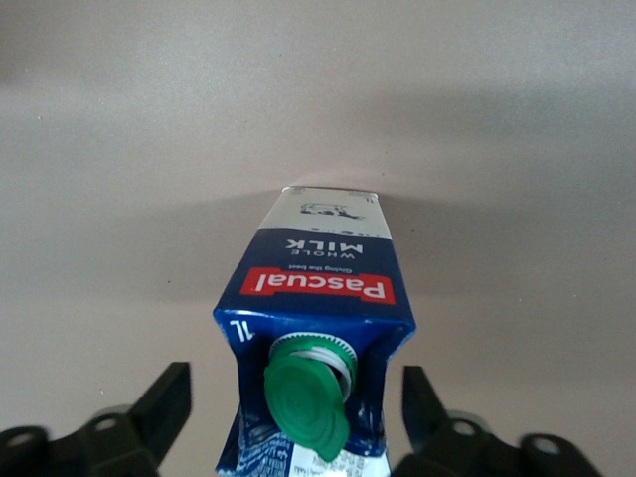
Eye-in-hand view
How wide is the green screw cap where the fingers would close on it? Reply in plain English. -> It measures about 2.5 cm.
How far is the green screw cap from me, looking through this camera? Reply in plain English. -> The green screw cap sits about 11.8 cm away.
